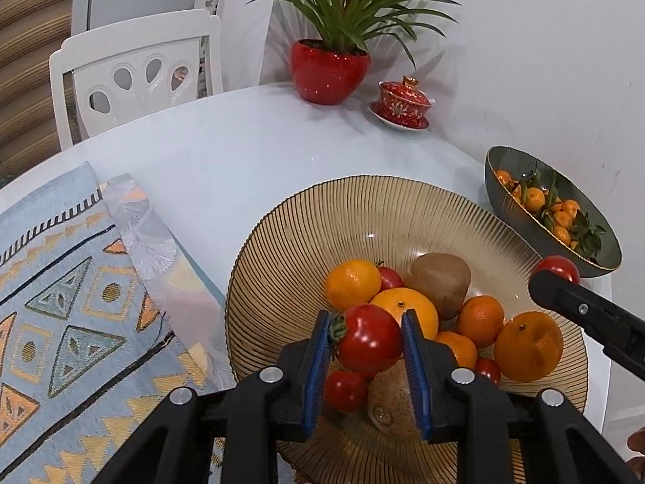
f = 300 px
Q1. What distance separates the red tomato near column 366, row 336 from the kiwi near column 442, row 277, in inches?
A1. approx. 5.7 in

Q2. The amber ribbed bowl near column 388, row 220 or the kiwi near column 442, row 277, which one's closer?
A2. the kiwi

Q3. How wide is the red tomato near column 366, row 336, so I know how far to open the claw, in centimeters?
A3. approx. 2.5 cm

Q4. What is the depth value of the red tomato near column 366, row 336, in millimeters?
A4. approx. 106 mm

